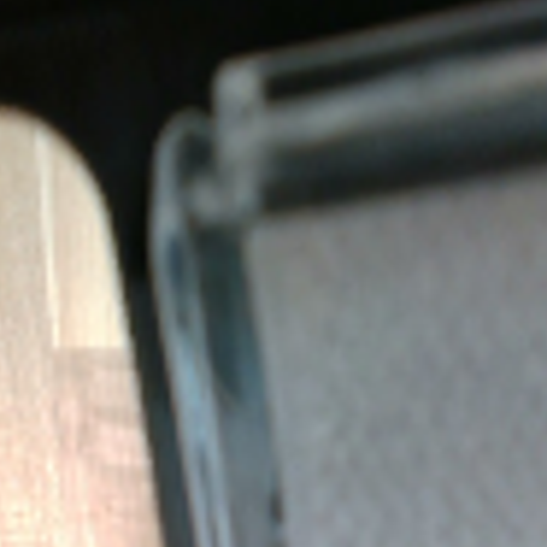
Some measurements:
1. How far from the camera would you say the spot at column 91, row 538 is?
20.0 cm
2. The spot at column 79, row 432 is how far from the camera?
18.9 cm
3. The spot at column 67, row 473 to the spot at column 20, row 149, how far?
6.8 cm
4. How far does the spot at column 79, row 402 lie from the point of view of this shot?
18.6 cm
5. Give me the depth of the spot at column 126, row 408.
18.7 cm
